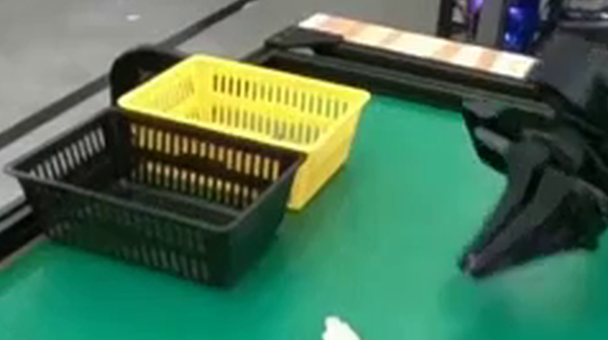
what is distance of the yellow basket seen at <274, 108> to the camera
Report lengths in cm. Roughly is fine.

~65 cm.

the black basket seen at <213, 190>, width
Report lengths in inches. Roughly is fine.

~6 in.

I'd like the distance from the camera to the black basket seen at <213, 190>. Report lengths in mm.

~571 mm.

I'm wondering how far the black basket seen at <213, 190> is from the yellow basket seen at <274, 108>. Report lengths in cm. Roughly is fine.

~11 cm.

